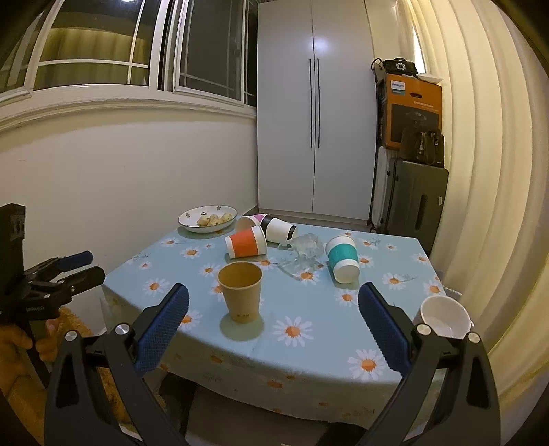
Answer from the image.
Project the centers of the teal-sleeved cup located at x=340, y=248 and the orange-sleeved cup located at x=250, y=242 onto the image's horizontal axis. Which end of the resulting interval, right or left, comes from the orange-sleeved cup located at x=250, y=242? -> left
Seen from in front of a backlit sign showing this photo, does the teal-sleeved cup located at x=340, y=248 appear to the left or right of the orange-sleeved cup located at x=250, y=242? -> right
